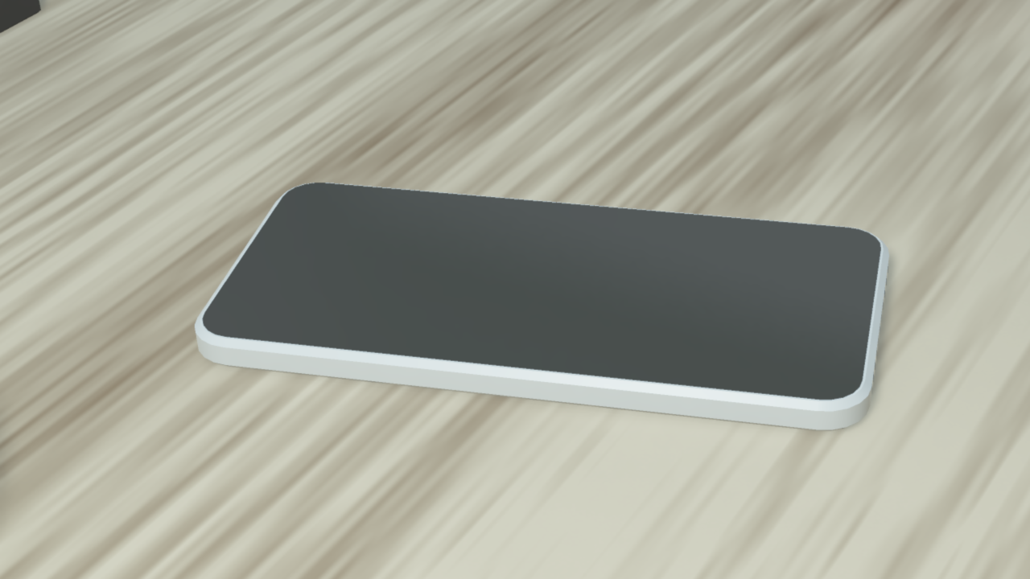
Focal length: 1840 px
Question: How far does the camera sit from the phone at [558, 304]?
(1) 869 mm (2) 3588 mm (3) 1766 mm (4) 428 mm
Answer: (4) 428 mm

Question: What's the depth of the spot at [519, 104] in this frame?
(1) 982 mm (2) 531 mm
Answer: (2) 531 mm

Question: Give the depth of the spot at [528, 108] relative to the camera.
(1) 249 mm (2) 117 mm (3) 528 mm
Answer: (3) 528 mm

Question: Please report the distance between the lens and the spot at [928, 79].
(1) 533 mm (2) 290 mm (3) 158 mm
Answer: (1) 533 mm

Question: Could you work out the distance between the spot at [571, 314] and the phone at [558, 304]?
Answer: 5 mm.

Question: Length of the straight line joining the spot at [384, 517] and the spot at [220, 451]?
(1) 44 mm (2) 14 mm (3) 78 mm (4) 25 mm
Answer: (1) 44 mm

Question: Tell me whether the spot at [220, 451] is closer to the camera than the spot at [21, 200].
(1) No (2) Yes
Answer: (2) Yes

Question: Is it more than 200 mm from the camera to the spot at [384, 517]?
(1) No (2) Yes
Answer: (2) Yes

